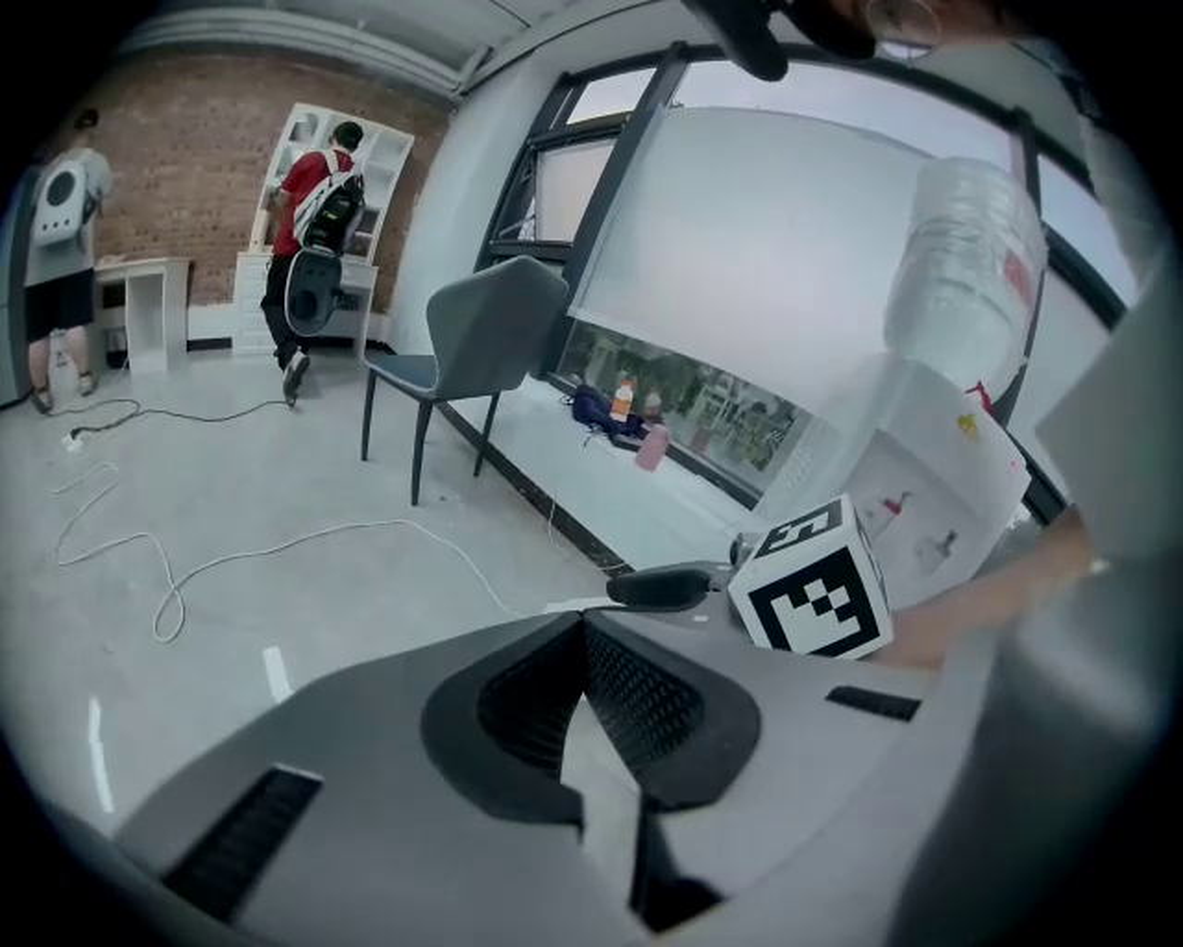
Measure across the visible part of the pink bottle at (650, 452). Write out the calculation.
Actual size ≈ 14.4 cm
Opposite edges: (641, 467), (665, 428)
Apparent size = √((665 - 641)² + (467 - 428)²) = 46 px
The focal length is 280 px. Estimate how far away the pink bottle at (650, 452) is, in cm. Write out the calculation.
Distance = focal length × actual size / apparent size = 280 × 14.4 / 46 = 87.7 cm
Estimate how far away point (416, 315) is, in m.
1.724
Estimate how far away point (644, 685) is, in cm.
6.5
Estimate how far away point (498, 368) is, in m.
0.798
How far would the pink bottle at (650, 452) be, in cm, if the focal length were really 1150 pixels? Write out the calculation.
Distance = focal length × actual size / apparent size = 1150 × 14.4 / 46 = 360.0 cm
